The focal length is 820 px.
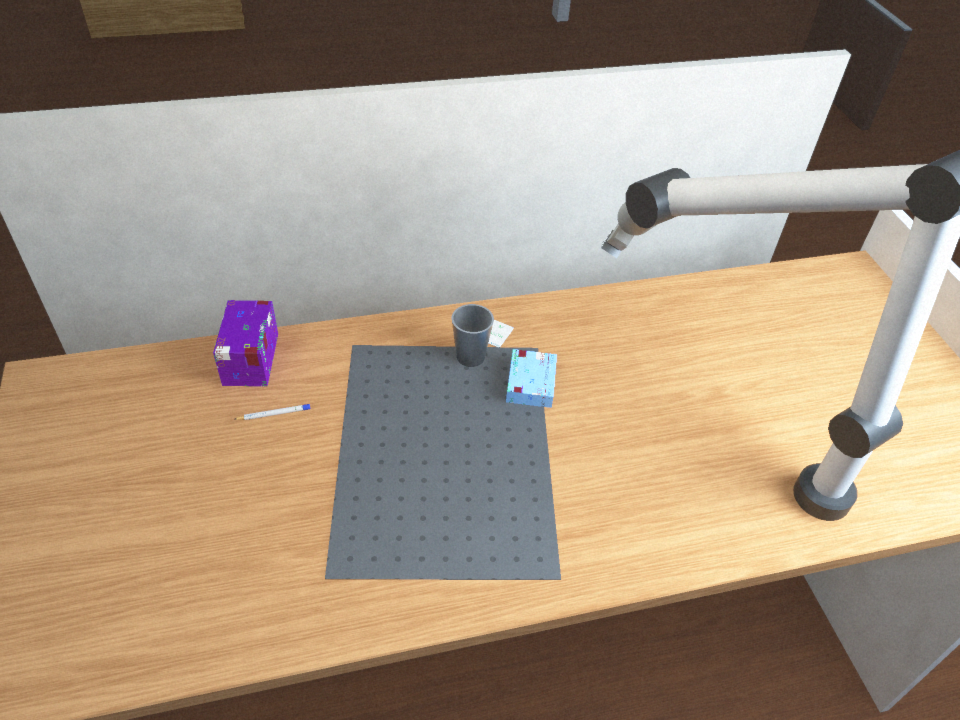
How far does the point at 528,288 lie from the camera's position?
5.912 feet

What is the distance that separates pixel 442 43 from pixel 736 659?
2.936 metres

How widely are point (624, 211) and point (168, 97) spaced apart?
2.731m

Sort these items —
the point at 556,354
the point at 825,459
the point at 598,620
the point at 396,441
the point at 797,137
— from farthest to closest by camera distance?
the point at 598,620 → the point at 797,137 → the point at 556,354 → the point at 396,441 → the point at 825,459

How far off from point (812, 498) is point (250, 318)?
0.856 metres

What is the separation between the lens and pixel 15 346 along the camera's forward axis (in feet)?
7.636

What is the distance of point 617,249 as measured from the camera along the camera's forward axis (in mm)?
1233

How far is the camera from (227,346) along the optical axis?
1.214 metres

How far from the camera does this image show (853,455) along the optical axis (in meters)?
1.039

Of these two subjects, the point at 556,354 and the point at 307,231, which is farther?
the point at 307,231

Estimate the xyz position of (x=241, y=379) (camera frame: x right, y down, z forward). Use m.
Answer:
(-0.363, 0.030, 1.248)

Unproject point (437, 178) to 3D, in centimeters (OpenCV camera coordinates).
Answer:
(-8.0, -34.0, 153.8)

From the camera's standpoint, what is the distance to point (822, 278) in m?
1.502

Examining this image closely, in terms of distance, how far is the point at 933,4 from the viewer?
427.5 centimetres

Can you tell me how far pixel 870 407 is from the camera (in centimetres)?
100.1

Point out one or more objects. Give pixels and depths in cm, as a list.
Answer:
- pen (274,412): 121.9 cm

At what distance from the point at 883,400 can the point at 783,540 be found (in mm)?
245

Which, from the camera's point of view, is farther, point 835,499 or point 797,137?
point 797,137
